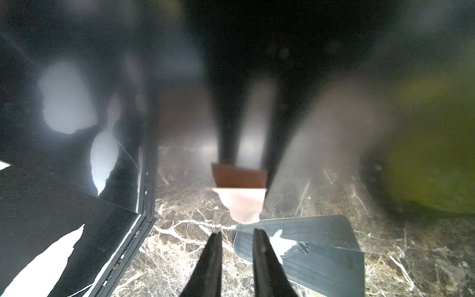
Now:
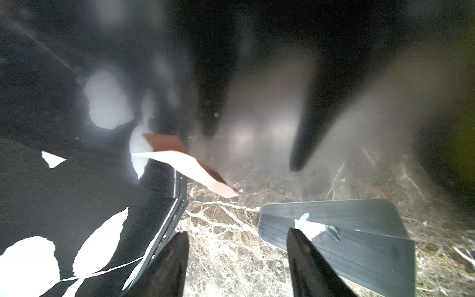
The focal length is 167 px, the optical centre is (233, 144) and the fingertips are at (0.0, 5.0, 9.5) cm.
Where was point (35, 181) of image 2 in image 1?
out of view
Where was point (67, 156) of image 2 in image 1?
[12, 162]
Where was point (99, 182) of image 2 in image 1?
[50, 195]
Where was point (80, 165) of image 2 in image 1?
[28, 173]
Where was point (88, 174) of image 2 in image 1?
[37, 184]
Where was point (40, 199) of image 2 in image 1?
out of view
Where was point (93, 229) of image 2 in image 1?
[34, 254]
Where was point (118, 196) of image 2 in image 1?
[72, 212]
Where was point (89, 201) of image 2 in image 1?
[36, 219]
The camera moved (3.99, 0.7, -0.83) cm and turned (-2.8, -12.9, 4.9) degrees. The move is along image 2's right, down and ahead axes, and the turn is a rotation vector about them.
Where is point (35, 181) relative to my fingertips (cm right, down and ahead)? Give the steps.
In image 1: out of view, so can't triangulate
Depth by eye ~ 17.4 cm
Right of the camera ~ -20.7 cm
Down from the camera ~ 3.6 cm
Offset = (right, down, depth) - fingertips = (-20.7, 3.6, 17.4) - (0.0, 5.0, 9.5) = (-20.7, -1.4, 7.9) cm
Would the fingertips close on that exact spot? no
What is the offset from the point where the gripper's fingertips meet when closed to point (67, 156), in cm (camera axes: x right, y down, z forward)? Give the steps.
In image 1: (12, 162)
Lens distortion: small
With the camera's turn undone = (12, 162) rotated by (2.8, 12.9, -4.9) degrees = (95, 164)
Disparity in x = 95 - 67 = 28 px
Pixels from centre = 95 - 233 = -138 px
Depth = (focal length * move right - pixels from centre * move ahead) / disparity = (167 * 3.99 - (-138) * (-0.83)) / 28 = (666.33 - 114.54) / 28 = 551.79 / 28 = 19.7 cm
Right of the camera = (x - centre x) * depth / focal length = (67 - 233) * 19.7 / 167 = -19.6 cm
Down from the camera = (y - centre y) * depth / focal length = (156 - 144) * 19.7 / 167 = 1.4 cm
Offset = (right, down, depth) - fingertips = (-19.6, 1.4, 19.7) - (0.0, 5.0, 9.5) = (-19.6, -3.6, 10.2) cm
Would the fingertips close on that exact spot? no
